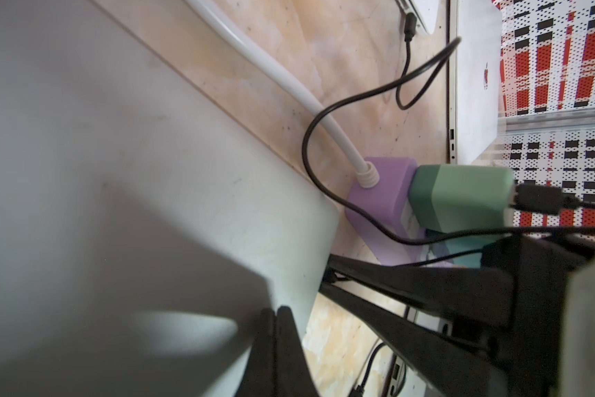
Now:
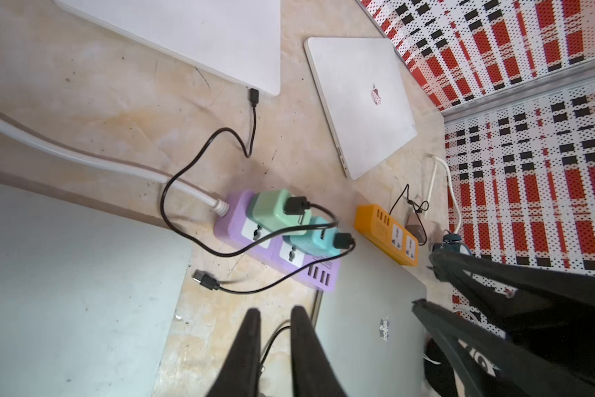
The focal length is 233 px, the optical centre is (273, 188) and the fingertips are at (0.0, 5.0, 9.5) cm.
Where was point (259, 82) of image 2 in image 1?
[422, 7]
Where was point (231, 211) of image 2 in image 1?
[383, 184]
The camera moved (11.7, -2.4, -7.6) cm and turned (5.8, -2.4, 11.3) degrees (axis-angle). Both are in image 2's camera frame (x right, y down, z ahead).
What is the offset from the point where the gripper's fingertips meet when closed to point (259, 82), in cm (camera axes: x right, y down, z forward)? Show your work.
Same point in image 1: (422, 7)
Lens distortion: small
With the camera's turn undone = (422, 7) rotated by (-5.8, 2.4, -11.3) degrees = (390, 14)
Parallax in x = 390 - 259 = 131 px
Pixels from centre = 390 - 273 = 117 px
Depth = (focal length * move right - pixels from centre * move ahead) / parallax = (233 * 11.7 - 117 * (-7.6)) / 131 = (2726.1 - (-889.2)) / 131 = 3615.3 / 131 = 27.6 cm
Right of the camera: about -1.6 cm
Down from the camera: about -11.7 cm
Offset = (right, down, depth) - fingertips = (-1.6, -11.7, 27.6) - (0.0, 5.0, 9.5) = (-1.6, -16.7, 18.1) cm
Between the fingers? no
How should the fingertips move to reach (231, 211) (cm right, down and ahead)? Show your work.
Same point in image 1: (383, 184)
Lens distortion: small
With the camera's turn undone = (383, 184) rotated by (-5.8, 2.4, -11.3) degrees = (394, 185)
Parallax in x = 394 - 231 = 163 px
Pixels from centre = 394 - 273 = 121 px
Depth = (focal length * move right - pixels from centre * move ahead) / parallax = (233 * 11.7 - 121 * (-7.6)) / 163 = (2726.1 - (-919.6)) / 163 = 3645.7 / 163 = 22.4 cm
Right of the camera = (x - centre x) * depth / focal length = (231 - 273) * 22.4 / 233 = -4.0 cm
Down from the camera = (y - centre y) * depth / focal length = (211 - 188) * 22.4 / 233 = 2.2 cm
Offset = (right, down, depth) - fingertips = (-4.0, 2.2, 22.4) - (0.0, 5.0, 9.5) = (-4.0, -2.8, 12.9) cm
Between the fingers? no
